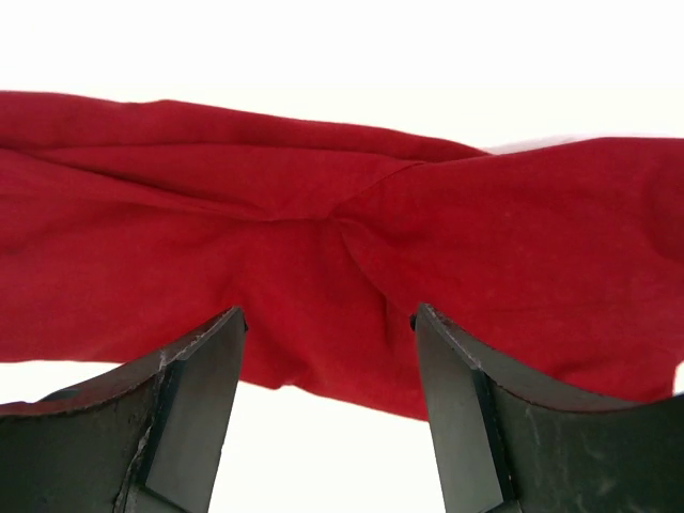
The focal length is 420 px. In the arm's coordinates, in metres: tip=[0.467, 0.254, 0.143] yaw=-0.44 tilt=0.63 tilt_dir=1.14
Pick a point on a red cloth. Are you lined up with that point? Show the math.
Red cloth: at (321, 257)
Where the gripper would land if it went straight down: (338, 246)
Error right in the image ~ -0.010 m
Error up in the image ~ -0.006 m
Image right, in the arm's axes = (cos(yaw), sin(yaw)) = (cos(-0.44), sin(-0.44)) = (0.905, -0.426)
Image up, in the arm's axes = (-sin(yaw), cos(yaw)) = (0.426, 0.905)
Move = error right * image right + error up * image up = -0.010 * (0.905, -0.426) + (-0.006) * (0.426, 0.905) = (-0.012, -0.001) m
Target = tip + move = (0.467, 0.254) + (-0.012, -0.001) = (0.455, 0.253) m
Length of the move = sqrt((-0.012)**2 + (-0.001)**2) = 0.012 m
Lined up (within 0.02 m)? 0.012 < 0.02, so yes
